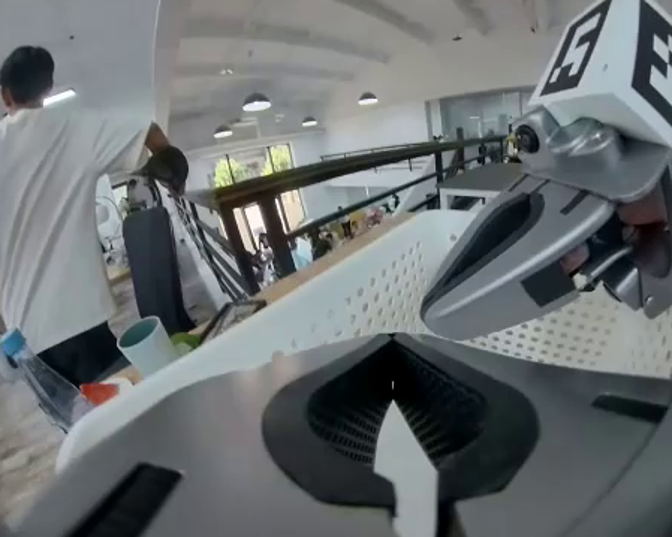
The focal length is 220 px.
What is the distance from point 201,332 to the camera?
1.597 ft

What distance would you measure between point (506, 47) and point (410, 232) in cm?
626.6

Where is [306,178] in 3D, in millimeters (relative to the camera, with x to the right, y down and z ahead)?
(-125, -340, 837)

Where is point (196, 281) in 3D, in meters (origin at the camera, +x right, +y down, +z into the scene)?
(-1.677, 0.203, 2.669)

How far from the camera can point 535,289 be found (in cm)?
7.0

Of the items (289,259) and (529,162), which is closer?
(529,162)

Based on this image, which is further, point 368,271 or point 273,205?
point 273,205

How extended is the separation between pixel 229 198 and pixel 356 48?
5.77 metres

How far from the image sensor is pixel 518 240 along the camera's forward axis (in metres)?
0.08

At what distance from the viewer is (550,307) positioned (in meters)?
0.07

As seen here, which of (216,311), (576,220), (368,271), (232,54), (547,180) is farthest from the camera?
(232,54)

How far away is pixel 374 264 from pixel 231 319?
1.357ft

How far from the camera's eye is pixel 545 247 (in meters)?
0.06

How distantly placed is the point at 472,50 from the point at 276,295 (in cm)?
633.5

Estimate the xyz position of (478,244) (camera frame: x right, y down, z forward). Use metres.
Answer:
(0.084, -0.012, 0.117)

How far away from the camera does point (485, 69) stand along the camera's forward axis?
10.205 feet

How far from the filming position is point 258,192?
2.409 feet

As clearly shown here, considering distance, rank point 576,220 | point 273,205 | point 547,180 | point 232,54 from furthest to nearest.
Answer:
1. point 232,54
2. point 273,205
3. point 547,180
4. point 576,220

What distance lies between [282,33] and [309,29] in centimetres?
54.5

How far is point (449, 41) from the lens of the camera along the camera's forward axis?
3.18 m

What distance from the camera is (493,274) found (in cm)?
8.4

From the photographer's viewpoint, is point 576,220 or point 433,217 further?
point 433,217

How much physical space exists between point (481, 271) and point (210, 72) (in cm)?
557.8
